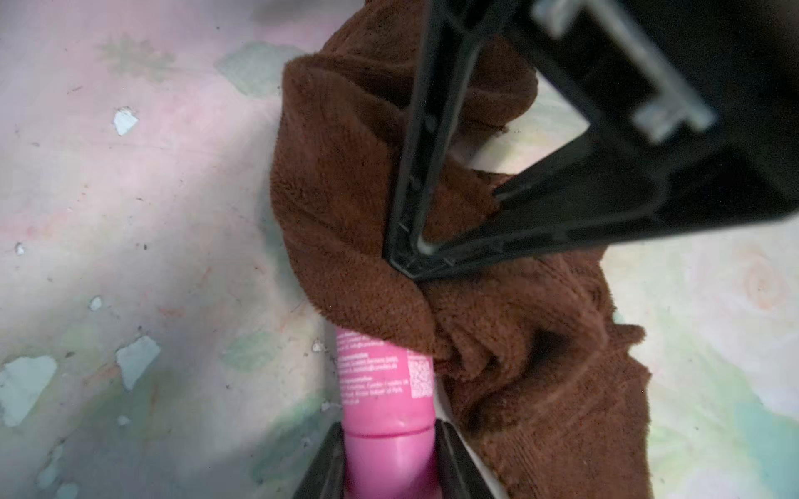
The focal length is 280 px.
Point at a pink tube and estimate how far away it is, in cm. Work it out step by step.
Location: (384, 375)
Edges: (343, 416), (434, 410)
Size in pixels = sqrt((434 - 343)^2 + (416 - 410)^2) = 91 px
Actual size: about 2.6 cm
Depth = focal length * actual size / size in pixels = 280 * 2.6 / 91 = 8.0 cm
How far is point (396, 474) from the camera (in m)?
0.073
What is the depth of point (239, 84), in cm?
12.5
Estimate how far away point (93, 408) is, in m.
0.092
